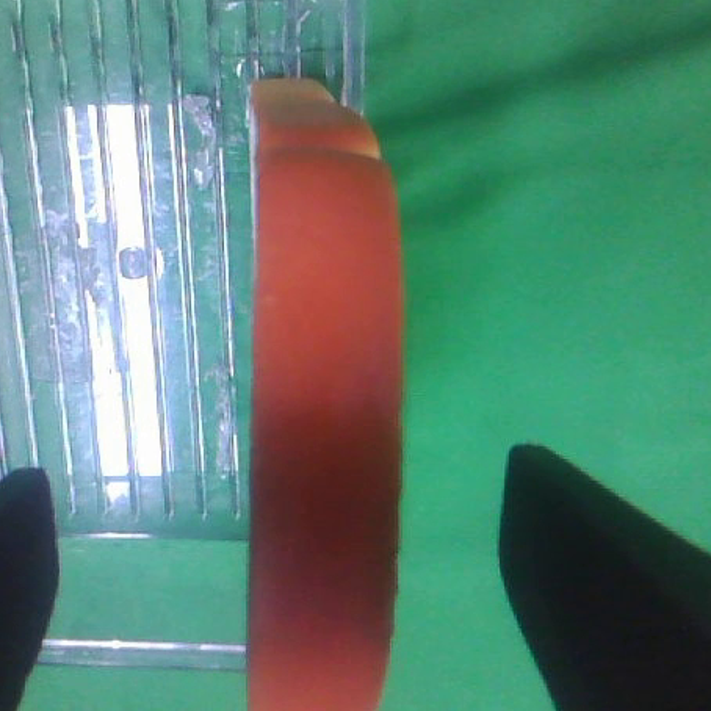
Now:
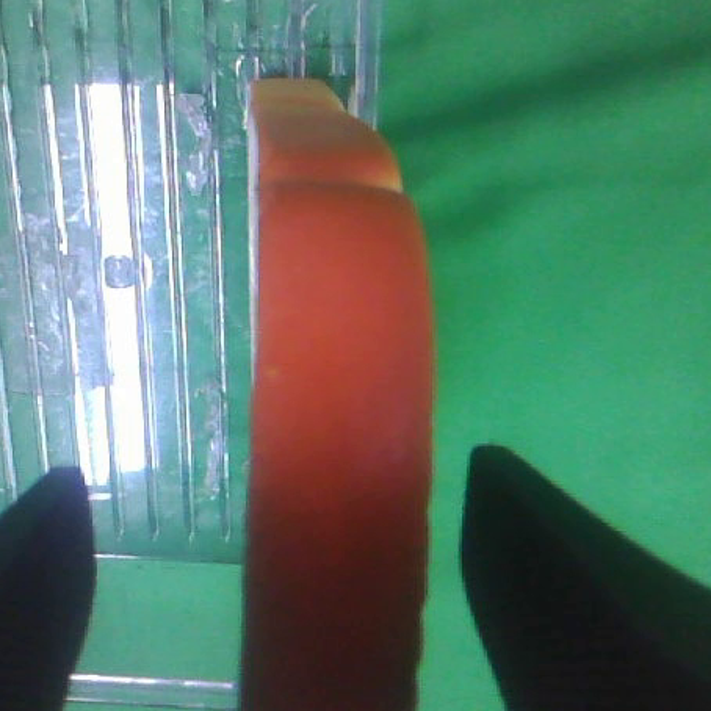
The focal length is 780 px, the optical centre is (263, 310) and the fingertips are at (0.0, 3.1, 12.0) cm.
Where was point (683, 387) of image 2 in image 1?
[662, 362]
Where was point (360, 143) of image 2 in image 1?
[346, 121]
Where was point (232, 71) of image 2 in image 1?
[234, 74]
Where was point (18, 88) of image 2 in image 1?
[39, 94]
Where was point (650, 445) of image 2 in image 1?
[633, 418]
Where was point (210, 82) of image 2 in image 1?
[214, 84]
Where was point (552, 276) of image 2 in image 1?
[536, 259]
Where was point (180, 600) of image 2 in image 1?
[194, 574]
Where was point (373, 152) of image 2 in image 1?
[357, 129]
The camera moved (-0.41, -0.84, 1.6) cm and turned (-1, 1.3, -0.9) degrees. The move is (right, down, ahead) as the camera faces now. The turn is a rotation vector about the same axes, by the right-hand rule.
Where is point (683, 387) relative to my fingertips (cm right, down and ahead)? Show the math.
In image 1: (662, 362)
Lens distortion: small
With the camera's turn undone = (662, 362) rotated by (1, -1.3, 0.9) degrees = (639, 354)
Shift in x = 639 - 683 = -44 px
Pixels from centre = 639 - 263 = 376 px
Depth = (focal length * move right - pixels from centre * move ahead) / shift = (780 * (-0.41) - 376 * 1.6) / (-44) = (-319.8 - 601.6) / (-44) = -921.4 / (-44) = 20.9 cm
Right of the camera = (x - centre x) * depth / focal length = (683 - 263) * 20.9 / 780 = 11.3 cm
Down from the camera = (y - centre y) * depth / focal length = (387 - 310) * 20.9 / 780 = 2.1 cm
Offset = (right, down, depth) - fingertips = (11.3, 2.1, 20.9) - (0.0, 3.1, 12.0) = (11.3, -1.0, 8.9) cm
Between the fingers? no
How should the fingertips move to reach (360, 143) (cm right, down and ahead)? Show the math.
In image 1: (346, 121)
Lens distortion: small
With the camera's turn undone = (346, 121) rotated by (1, -1.3, 0.9) degrees = (332, 108)
Shift in y = 108 - 143 = -35 px
Pixels from centre = 108 - 310 = -202 px
Depth = (focal length * move down - pixels from centre * move ahead) / shift = (780 * (-0.84) - (-202) * 1.6) / (-35) = (-655.2 - (-323.2)) / (-35) = -332 / (-35) = 9.5 cm
Right of the camera = (x - centre x) * depth / focal length = (360 - 263) * 9.5 / 780 = 1.2 cm
Down from the camera = (y - centre y) * depth / focal length = (143 - 310) * 9.5 / 780 = -2.0 cm
Offset = (right, down, depth) - fingertips = (1.2, -2.0, 9.5) - (0.0, 3.1, 12.0) = (1.2, -5.1, -2.5) cm
Between the fingers? no
